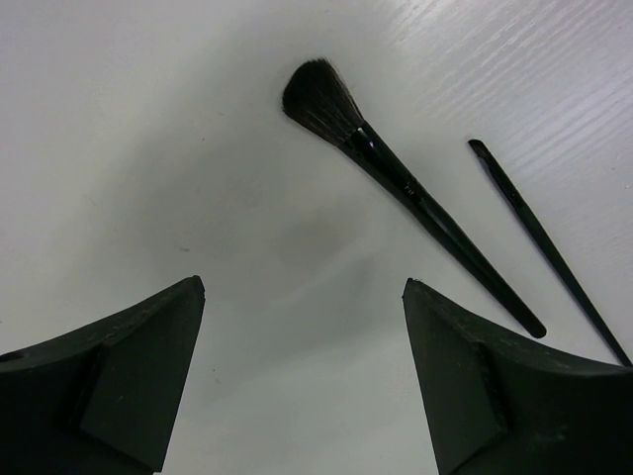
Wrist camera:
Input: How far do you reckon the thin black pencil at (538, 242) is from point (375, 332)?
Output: Roughly 0.092m.
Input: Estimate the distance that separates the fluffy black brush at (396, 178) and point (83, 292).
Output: Roughly 0.179m.
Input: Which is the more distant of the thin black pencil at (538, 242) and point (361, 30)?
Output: The thin black pencil at (538, 242).
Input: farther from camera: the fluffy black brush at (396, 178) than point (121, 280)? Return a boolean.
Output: False
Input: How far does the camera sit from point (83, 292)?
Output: Roughly 0.212m.
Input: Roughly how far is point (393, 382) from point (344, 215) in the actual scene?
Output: Roughly 0.111m.
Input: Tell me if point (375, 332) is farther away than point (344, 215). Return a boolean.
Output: True
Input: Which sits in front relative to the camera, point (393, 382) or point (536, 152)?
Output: Point (536, 152).
